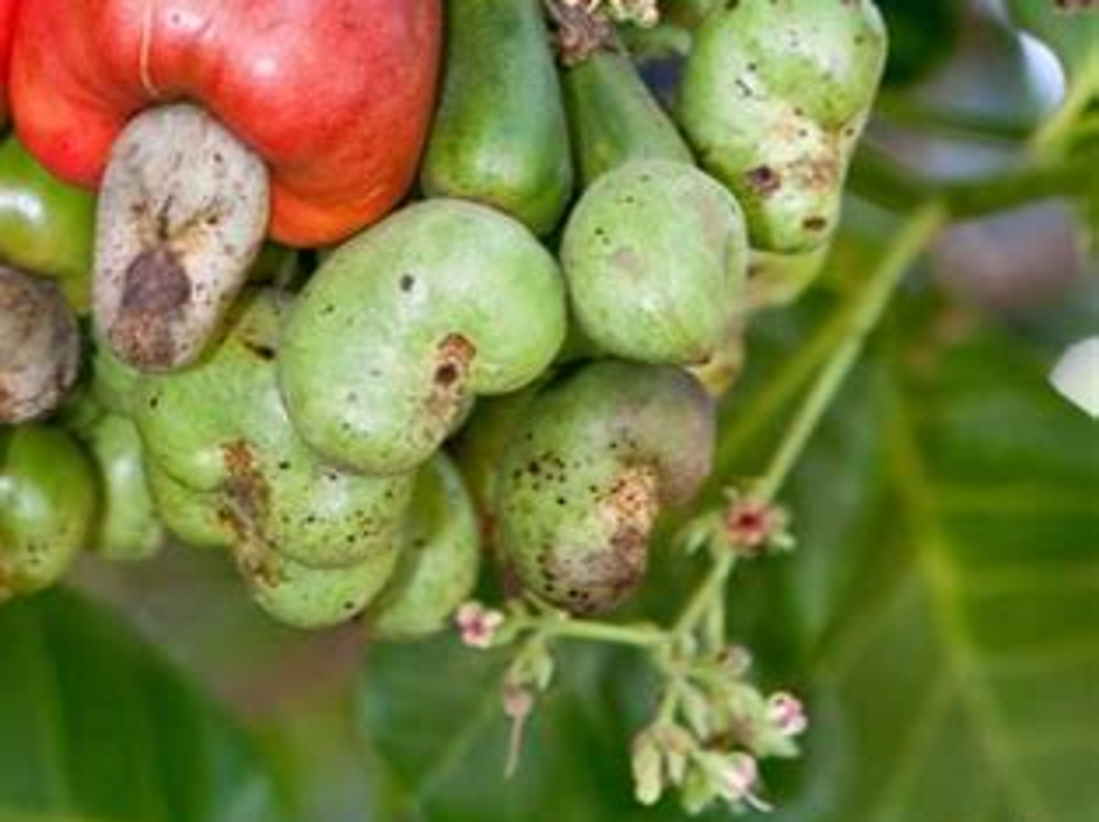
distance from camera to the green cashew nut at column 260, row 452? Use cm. About 59.9cm.
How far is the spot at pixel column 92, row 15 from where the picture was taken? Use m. About 0.601m.
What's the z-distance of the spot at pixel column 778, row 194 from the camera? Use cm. About 61.6cm.
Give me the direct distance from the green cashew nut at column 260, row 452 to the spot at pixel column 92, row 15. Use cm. About 5.9cm.
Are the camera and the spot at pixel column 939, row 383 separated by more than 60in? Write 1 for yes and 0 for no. 0
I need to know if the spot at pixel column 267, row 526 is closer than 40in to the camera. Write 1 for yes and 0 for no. 1
